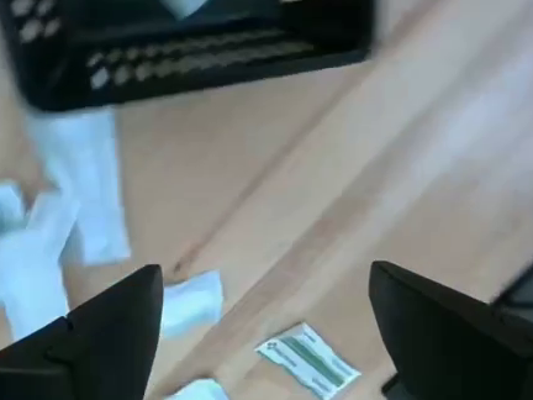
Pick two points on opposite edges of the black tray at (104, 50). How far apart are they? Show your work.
True size ≈ 10.9 cm
Opposite edges: (5, 45), (370, 45)
Size in the image = 370 − 5 = 365 px
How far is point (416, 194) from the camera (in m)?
0.233
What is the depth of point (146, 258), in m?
0.193
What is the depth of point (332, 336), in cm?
26.0
